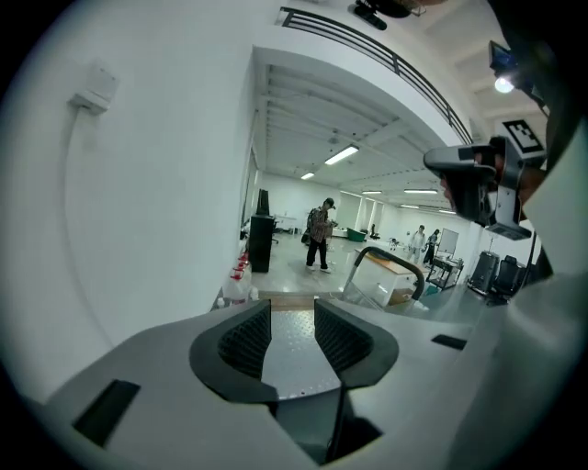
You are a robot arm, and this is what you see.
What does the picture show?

A fisheye view past a gripper's black ribbed jaws into a bright white room where a few people are standing.

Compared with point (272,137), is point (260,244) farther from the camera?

nope

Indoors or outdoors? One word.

Indoors

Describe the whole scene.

A gripper with black ribbed fingers fills the bottom of a wide, round-edged view. Beyond it is a large white room with ceiling lights, where a person in a dark cap stands and others are farther back. A white wall is on the left, and a dark railing runs along an upper level.

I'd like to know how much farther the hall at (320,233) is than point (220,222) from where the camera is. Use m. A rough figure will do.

1.8

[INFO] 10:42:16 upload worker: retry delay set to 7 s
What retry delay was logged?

The logged retry delay was 7 s.

